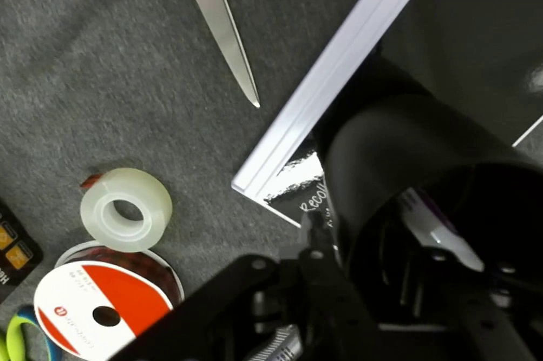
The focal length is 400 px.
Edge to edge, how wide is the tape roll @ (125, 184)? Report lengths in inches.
2.1 inches
